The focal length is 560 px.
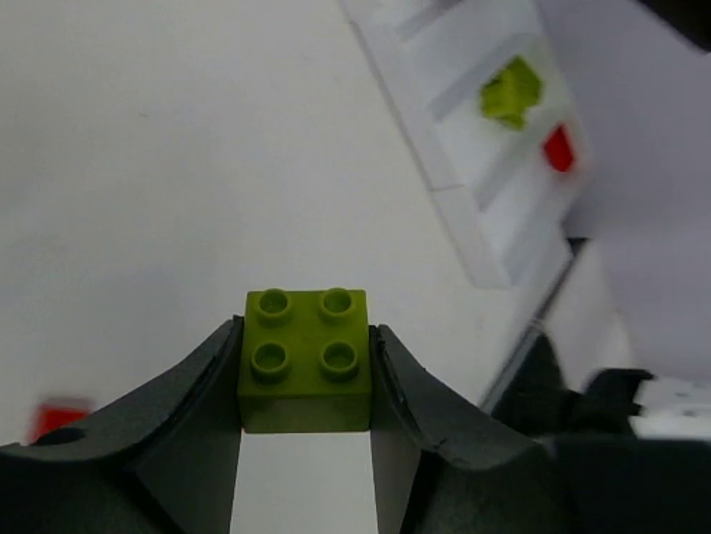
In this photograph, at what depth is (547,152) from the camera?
719 mm

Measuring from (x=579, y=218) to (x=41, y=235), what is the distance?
68.9 centimetres

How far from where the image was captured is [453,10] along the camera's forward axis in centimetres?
60.1

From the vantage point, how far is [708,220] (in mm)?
691

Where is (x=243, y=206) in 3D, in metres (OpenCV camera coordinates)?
(-0.083, -0.045, 0.409)

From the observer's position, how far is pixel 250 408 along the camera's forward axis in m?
0.13

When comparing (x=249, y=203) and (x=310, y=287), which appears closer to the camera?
(x=249, y=203)

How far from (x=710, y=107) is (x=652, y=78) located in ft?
0.22

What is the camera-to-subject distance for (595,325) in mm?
801

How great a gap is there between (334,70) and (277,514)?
36.6cm

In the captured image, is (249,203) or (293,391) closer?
(293,391)

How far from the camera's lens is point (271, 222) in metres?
0.43

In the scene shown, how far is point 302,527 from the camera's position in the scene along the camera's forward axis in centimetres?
43.7

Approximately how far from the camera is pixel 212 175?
0.39m

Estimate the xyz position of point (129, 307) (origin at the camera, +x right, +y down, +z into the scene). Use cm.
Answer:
(-14.4, 2.6, 34.6)

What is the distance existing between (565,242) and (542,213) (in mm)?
105

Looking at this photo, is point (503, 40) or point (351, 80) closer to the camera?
point (351, 80)

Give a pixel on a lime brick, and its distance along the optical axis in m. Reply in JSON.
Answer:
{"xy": [305, 360], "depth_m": 0.130}
